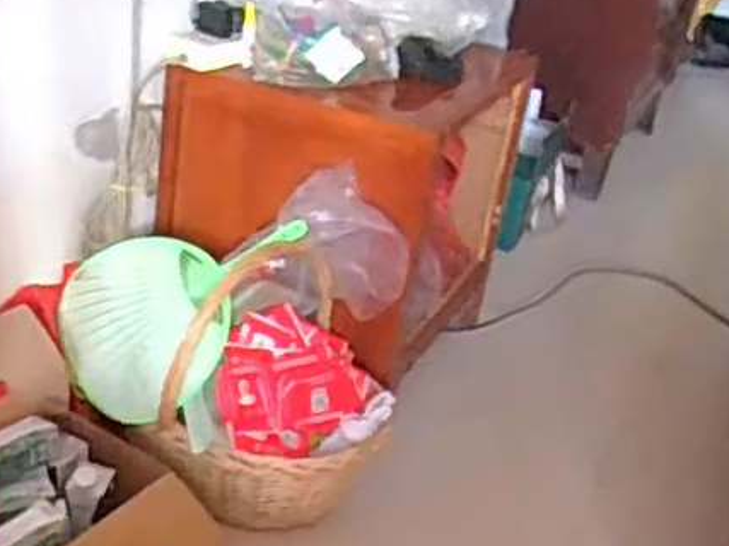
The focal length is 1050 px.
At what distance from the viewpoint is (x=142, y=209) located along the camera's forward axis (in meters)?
1.553

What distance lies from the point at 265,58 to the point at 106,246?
0.350 m

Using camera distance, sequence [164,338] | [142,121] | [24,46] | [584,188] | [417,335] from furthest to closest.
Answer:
[584,188], [417,335], [142,121], [164,338], [24,46]

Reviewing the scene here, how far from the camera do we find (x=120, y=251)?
4.741ft

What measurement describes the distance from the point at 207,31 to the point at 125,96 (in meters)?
0.194

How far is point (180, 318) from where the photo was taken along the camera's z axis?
135.8cm

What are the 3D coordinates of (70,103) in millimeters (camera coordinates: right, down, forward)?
(-376, -218, 1325)

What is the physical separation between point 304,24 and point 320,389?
1.689 feet

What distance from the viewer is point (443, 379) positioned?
7.577 ft

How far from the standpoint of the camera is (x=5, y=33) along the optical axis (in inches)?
45.60

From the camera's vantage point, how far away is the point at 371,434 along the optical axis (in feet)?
4.427

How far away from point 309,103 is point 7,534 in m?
0.700

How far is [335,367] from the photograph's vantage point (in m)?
1.439

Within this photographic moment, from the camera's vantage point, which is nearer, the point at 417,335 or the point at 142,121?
the point at 142,121

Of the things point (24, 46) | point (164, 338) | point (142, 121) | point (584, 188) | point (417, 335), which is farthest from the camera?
point (584, 188)

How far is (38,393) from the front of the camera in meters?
1.225

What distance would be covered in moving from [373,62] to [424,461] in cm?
111.6

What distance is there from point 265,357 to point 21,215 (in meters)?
0.366

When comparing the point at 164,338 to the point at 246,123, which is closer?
the point at 164,338

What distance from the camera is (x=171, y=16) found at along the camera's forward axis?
148.6 cm

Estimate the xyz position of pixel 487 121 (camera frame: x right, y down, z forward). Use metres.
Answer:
(0.210, -0.259, 1.807)

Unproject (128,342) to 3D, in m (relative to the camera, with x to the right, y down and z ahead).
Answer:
(-0.310, 0.091, 1.364)

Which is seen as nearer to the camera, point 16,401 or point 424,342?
point 16,401
